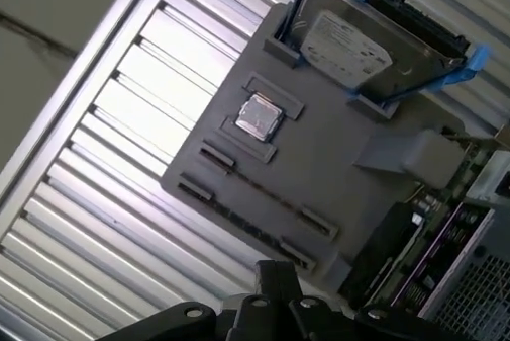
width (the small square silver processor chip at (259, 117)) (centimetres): 4
